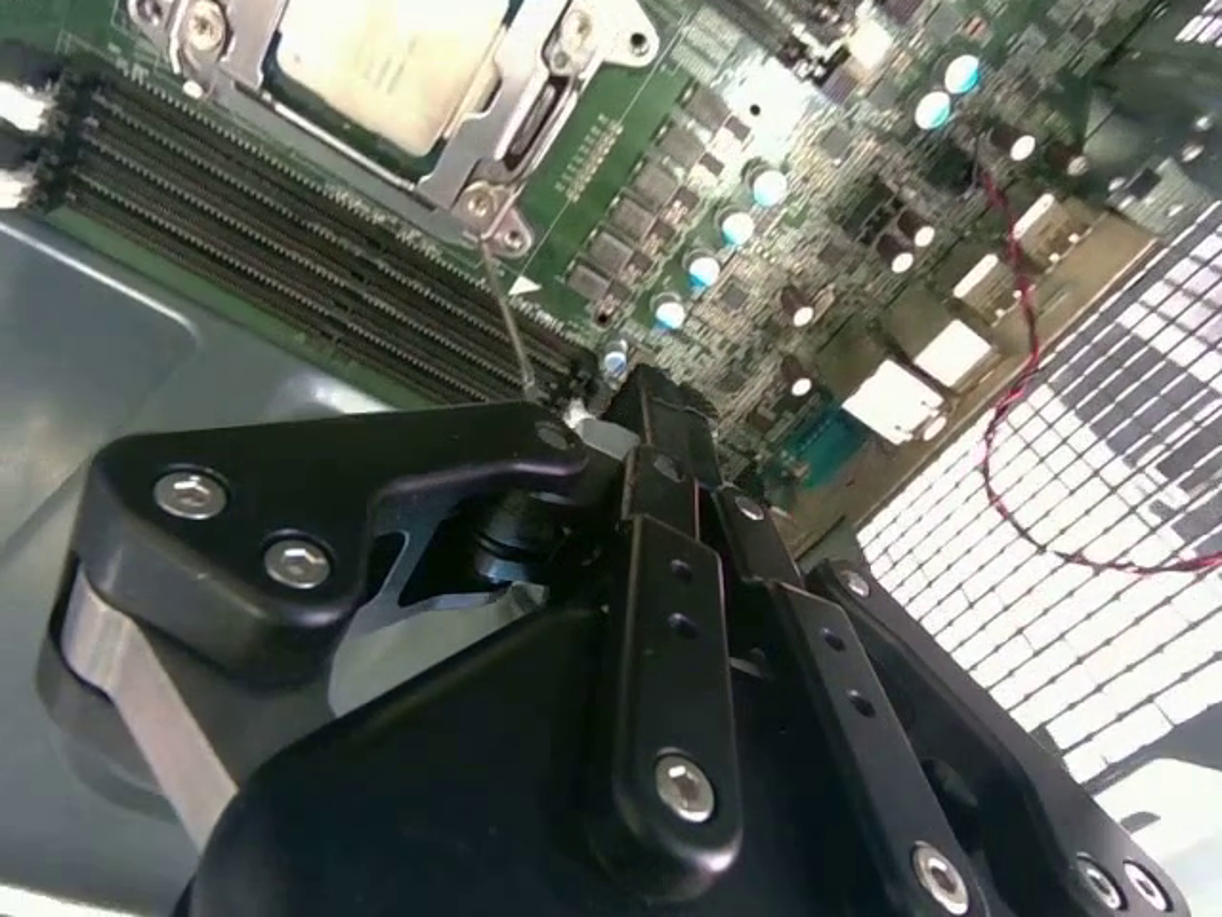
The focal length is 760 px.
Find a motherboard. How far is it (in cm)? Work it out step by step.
Location: (722, 191)
Edge pixels: (98, 248), (1072, 248)
Size in the image = 1072 − 98 = 974 px
Actual size ≈ 24.9 cm
Distance = focal length × actual size / size in the image = 760 × 24.9 / 974 = 19.4 cm
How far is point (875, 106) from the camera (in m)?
0.18
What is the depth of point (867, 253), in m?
0.20
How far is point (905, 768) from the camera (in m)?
0.08
